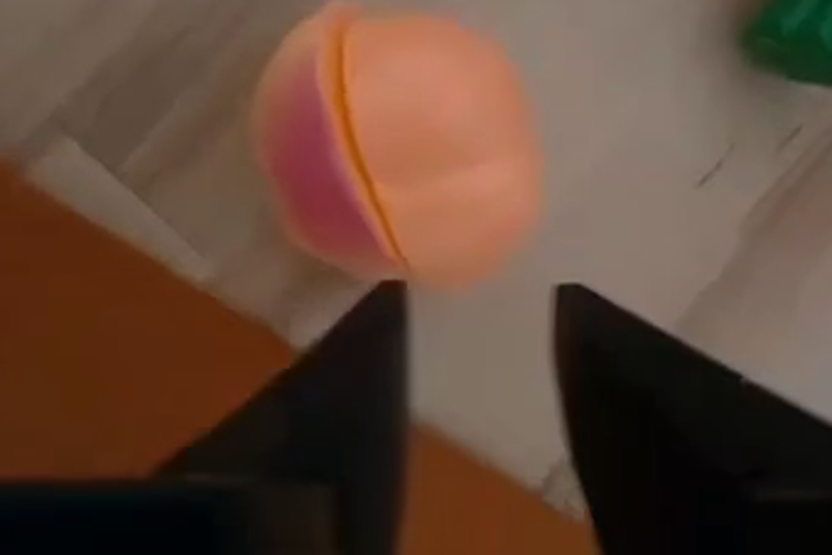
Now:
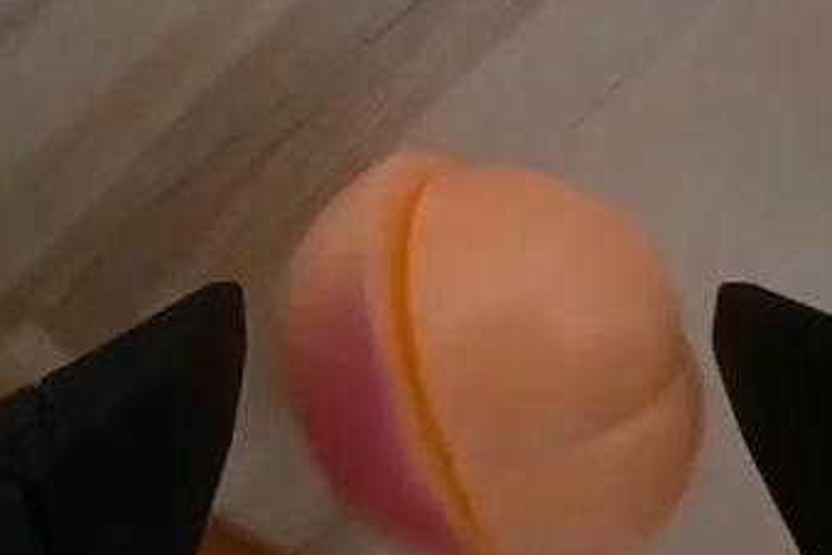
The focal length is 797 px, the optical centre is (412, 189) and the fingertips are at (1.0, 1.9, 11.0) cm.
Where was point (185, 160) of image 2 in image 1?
[181, 19]
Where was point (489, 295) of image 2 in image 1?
[395, 84]
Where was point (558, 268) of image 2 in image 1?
[439, 68]
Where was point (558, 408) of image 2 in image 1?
[441, 159]
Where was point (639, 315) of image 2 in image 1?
[499, 102]
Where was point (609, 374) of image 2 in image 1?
[474, 135]
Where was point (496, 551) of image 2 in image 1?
[400, 249]
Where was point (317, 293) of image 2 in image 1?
[282, 78]
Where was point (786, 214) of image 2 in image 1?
[623, 70]
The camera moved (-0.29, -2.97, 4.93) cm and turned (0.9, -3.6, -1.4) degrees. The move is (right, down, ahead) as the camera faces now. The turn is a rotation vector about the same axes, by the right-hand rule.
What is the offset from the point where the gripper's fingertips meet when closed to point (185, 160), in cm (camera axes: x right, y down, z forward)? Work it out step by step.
In image 1: (181, 19)
Lens distortion: small
Corrected for the turn = (181, 19) rotated by (-0.9, 3.6, 1.4) degrees = (239, 30)
Shift in y = 30 - 160 = -130 px
Pixels from centre = 30 - 189 = -159 px
Depth = (focal length * move down - pixels from centre * move ahead) / shift = (797 * (-2.97) - (-159) * 4.93) / (-130) = (-2367.09 - (-783.87)) / (-130) = -1583.22 / (-130) = 12.2 cm
Right of the camera = (x - centre x) * depth / focal length = (185 - 412) * 12.2 / 797 = -3.5 cm
Down from the camera = (y - centre y) * depth / focal length = (160 - 189) * 12.2 / 797 = -0.4 cm
Offset = (right, down, depth) - fingertips = (-3.5, -0.4, 12.2) - (1.0, 1.9, 11.0) = (-4.5, -2.3, 1.2) cm
Would closing now pinch that exact spot? no
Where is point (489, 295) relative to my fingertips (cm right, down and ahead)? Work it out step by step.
In image 1: (395, 84)
Lens distortion: small
Corrected for the turn = (395, 84) rotated by (-0.9, 3.6, 1.4) degrees = (447, 97)
Shift in y = 97 - 295 = -198 px
Pixels from centre = 97 - 189 = -92 px
Depth = (focal length * move down - pixels from centre * move ahead) / shift = (797 * (-2.97) - (-92) * 4.93) / (-198) = (-2367.09 - (-453.56)) / (-198) = -1913.53 / (-198) = 9.7 cm
Right of the camera = (x - centre x) * depth / focal length = (489 - 412) * 9.7 / 797 = 0.9 cm
Down from the camera = (y - centre y) * depth / focal length = (295 - 189) * 9.7 / 797 = 1.3 cm
Offset = (right, down, depth) - fingertips = (0.9, 1.3, 9.7) - (1.0, 1.9, 11.0) = (-0.1, -0.6, -1.3) cm
Would closing now pinch that exact spot? maybe
